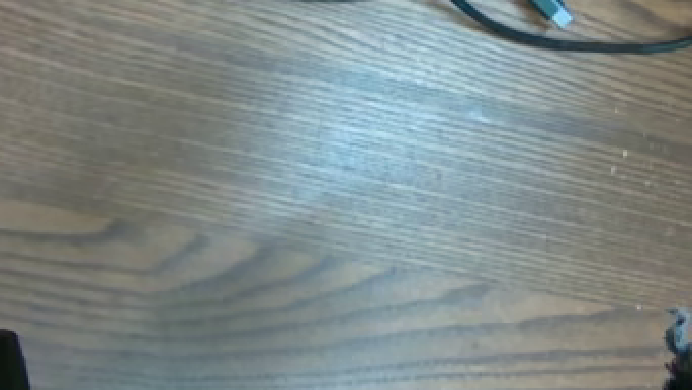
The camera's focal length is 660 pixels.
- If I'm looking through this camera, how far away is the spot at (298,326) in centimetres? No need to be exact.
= 32
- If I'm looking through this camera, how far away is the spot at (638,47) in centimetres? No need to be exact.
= 33
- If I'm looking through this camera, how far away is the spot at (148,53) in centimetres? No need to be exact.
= 30
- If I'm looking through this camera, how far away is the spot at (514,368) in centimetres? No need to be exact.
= 34
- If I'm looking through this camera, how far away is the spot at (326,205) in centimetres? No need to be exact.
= 32
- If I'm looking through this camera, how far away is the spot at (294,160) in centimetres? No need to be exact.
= 32
